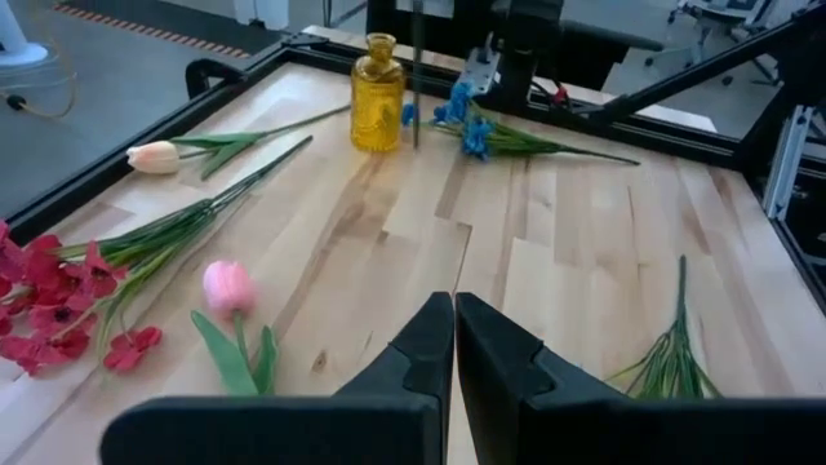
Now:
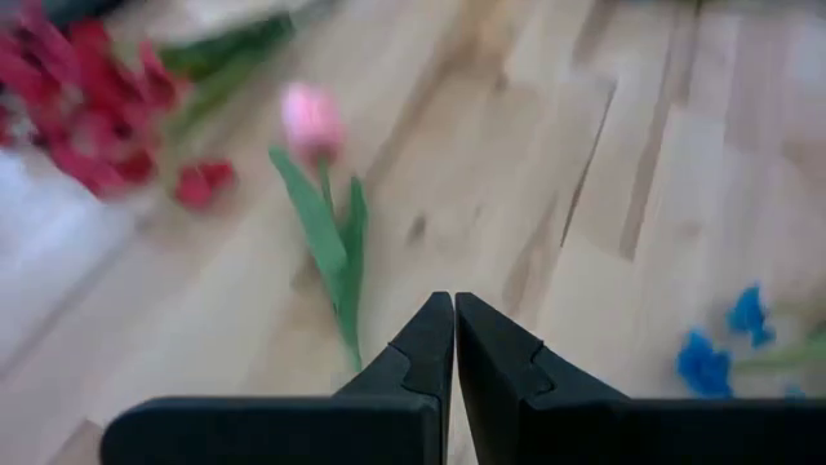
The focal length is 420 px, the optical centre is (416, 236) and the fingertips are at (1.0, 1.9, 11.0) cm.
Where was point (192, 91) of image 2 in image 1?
[127, 275]
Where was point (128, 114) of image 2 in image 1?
[70, 303]
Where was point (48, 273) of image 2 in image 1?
out of view
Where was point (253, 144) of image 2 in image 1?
[178, 311]
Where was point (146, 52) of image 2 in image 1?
[90, 250]
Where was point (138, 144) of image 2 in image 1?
[76, 324]
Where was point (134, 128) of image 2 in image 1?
[75, 313]
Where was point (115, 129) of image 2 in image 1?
[57, 315]
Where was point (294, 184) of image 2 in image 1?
[213, 339]
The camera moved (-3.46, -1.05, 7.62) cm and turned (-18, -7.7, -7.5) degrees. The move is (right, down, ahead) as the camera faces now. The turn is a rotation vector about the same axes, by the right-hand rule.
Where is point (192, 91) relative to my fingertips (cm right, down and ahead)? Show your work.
In image 1: (127, 275)
Lens distortion: small, but the shift is too small to rely on once the turn is undone
Estimated depth ≈ 26.9 cm
Right of the camera ≈ -14.5 cm
Down from the camera ≈ -9.4 cm
Offset = (right, down, depth) - fingertips = (-14.5, -9.4, 26.9) - (1.0, 1.9, 11.0) = (-15.5, -11.3, 15.9) cm
Would closing now pinch that exact spot? no
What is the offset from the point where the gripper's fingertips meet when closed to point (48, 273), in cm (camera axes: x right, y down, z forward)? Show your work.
In image 1: out of view, so can't triangulate
Estimated depth ≈ 21.7 cm
Right of the camera ≈ -19.3 cm
Down from the camera ≈ 1.9 cm
Offset = (right, down, depth) - fingertips = (-19.3, 1.9, 21.7) - (1.0, 1.9, 11.0) = (-20.3, 0.0, 10.7) cm
Would closing now pinch that exact spot? no
